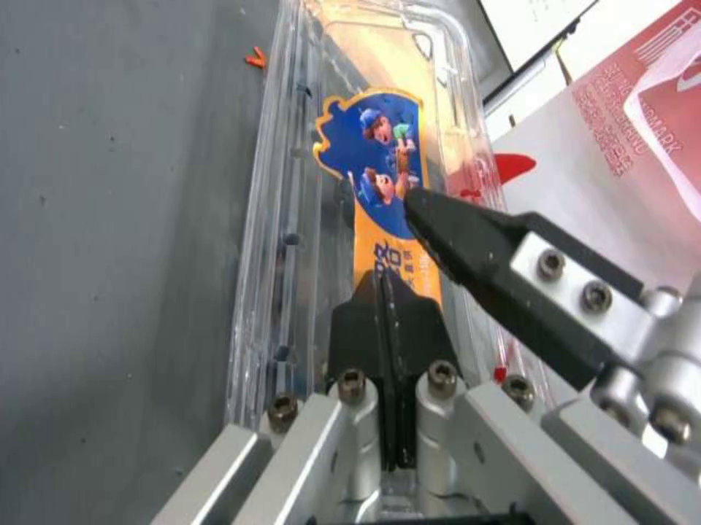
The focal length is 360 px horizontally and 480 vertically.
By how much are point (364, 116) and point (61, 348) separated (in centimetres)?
14.2

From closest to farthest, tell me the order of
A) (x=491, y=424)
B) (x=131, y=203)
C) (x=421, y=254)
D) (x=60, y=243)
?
1. (x=491, y=424)
2. (x=60, y=243)
3. (x=131, y=203)
4. (x=421, y=254)

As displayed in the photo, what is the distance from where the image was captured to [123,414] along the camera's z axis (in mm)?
99

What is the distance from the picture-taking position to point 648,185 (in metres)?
0.224

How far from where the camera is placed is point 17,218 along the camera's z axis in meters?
0.096

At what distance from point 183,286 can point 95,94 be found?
0.196 feet

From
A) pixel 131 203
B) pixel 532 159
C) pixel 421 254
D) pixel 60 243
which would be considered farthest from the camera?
pixel 532 159

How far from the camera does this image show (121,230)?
0.115 metres

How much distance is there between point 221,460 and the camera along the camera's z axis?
79 mm

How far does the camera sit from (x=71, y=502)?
0.278ft

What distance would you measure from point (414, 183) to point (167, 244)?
109mm

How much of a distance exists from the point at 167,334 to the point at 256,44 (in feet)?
0.504

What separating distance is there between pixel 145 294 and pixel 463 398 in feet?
0.325

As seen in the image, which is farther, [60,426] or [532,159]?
[532,159]

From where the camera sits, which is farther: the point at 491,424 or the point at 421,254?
the point at 421,254

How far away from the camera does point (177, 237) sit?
0.426 feet

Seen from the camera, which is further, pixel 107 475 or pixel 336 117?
pixel 336 117

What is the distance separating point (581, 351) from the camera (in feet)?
0.333

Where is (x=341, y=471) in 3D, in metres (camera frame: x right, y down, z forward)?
(-0.002, 0.039, 0.089)

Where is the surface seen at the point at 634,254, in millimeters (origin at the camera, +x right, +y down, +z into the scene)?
(174, -5, 216)

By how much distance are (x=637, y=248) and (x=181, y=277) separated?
0.252 m

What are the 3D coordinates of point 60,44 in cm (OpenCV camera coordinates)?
(-9.9, -5.7, 12.1)

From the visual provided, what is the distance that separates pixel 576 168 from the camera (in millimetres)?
269
